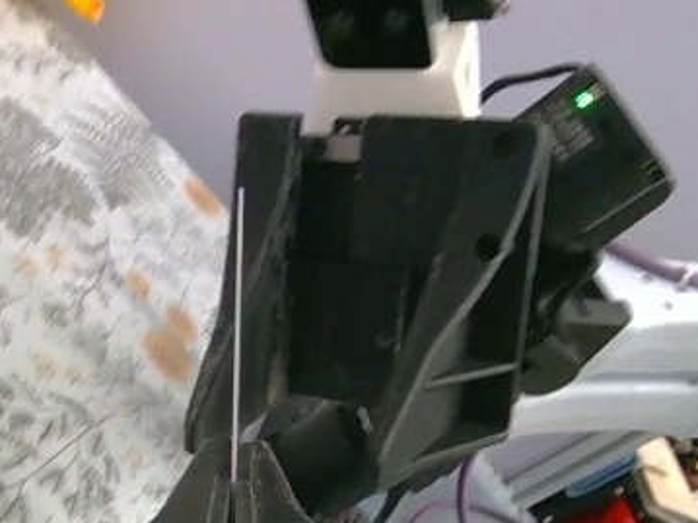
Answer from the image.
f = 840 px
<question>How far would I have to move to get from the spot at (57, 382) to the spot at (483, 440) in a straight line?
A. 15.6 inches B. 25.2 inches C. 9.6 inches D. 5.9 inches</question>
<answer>C</answer>
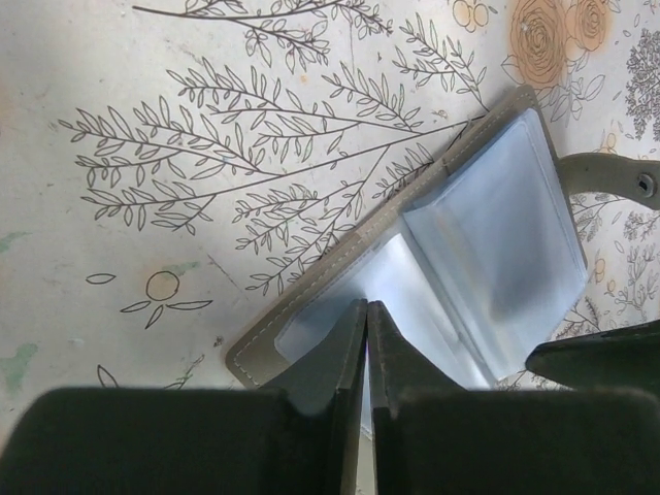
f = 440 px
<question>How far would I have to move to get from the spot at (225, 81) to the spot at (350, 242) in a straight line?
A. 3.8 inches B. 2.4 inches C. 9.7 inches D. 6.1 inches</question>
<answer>B</answer>
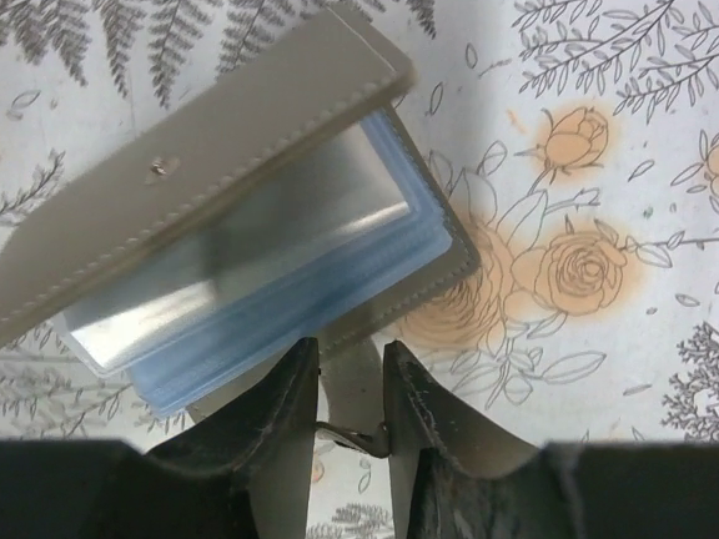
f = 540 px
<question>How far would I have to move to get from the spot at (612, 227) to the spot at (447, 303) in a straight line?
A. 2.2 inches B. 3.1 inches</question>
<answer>A</answer>
